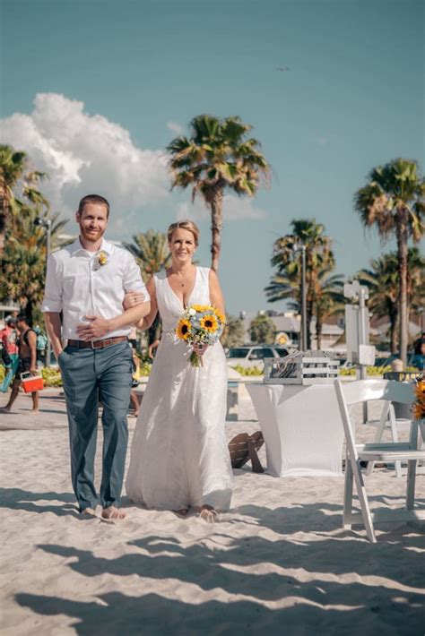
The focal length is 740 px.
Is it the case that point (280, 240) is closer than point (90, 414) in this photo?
No

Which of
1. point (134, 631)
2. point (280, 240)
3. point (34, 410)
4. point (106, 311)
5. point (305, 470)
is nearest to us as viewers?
point (134, 631)

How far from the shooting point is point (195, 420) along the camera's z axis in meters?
5.59

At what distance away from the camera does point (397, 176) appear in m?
32.8

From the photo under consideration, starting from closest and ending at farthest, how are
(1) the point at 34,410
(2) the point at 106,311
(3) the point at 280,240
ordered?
(2) the point at 106,311
(1) the point at 34,410
(3) the point at 280,240

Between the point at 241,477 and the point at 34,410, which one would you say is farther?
the point at 34,410

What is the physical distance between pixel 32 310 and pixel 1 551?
4281 centimetres

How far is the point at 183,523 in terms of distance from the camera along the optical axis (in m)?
5.18

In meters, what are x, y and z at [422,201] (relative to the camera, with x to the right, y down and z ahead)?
(9.40, -5.19, 33.22)

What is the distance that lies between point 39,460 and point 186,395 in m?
3.41

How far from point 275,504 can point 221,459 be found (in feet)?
2.18

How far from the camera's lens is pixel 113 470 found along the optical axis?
17.1 feet

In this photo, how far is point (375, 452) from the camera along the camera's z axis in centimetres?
467

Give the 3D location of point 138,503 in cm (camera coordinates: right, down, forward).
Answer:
(-58, 146, 584)

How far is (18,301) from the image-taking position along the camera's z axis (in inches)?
1818

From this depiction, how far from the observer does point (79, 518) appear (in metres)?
5.37

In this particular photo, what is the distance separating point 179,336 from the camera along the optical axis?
5516 mm

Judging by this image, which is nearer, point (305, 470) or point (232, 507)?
point (232, 507)

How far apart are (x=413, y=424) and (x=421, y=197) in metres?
29.8

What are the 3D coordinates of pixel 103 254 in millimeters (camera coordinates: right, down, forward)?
(-777, -451, 5301)

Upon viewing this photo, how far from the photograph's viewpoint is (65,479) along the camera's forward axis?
7.18 m

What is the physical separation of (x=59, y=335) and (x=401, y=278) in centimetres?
2947

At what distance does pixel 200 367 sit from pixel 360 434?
5.97 meters
